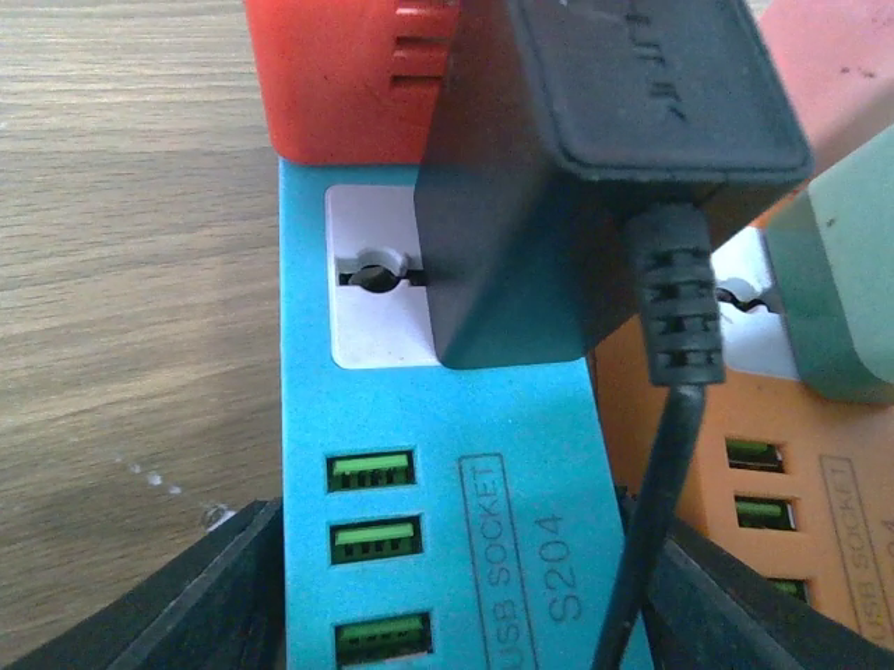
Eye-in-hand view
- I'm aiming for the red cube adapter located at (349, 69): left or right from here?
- Left.
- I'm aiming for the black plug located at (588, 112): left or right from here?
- Right.
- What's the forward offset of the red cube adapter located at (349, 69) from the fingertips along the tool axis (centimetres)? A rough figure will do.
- 1 centimetre.
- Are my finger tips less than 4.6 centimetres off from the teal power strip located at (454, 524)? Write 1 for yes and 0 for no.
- 1
